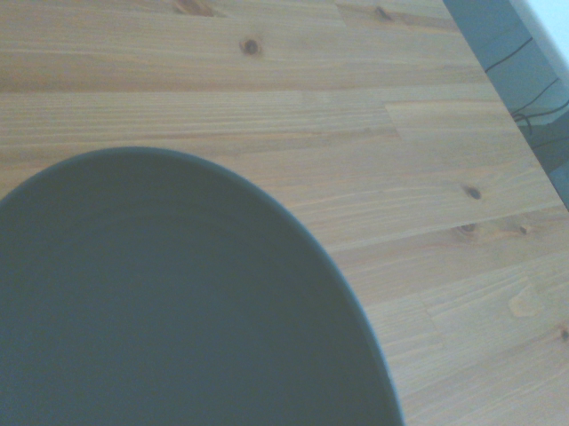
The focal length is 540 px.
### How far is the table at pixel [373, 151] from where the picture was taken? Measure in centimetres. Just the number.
48.3

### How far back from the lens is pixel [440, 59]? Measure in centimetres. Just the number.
61.8

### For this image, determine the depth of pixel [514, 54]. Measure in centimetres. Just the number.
106.0

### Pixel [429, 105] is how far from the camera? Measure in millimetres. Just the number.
562

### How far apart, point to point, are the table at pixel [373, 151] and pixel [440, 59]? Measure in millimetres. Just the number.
205

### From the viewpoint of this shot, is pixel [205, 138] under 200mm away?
No

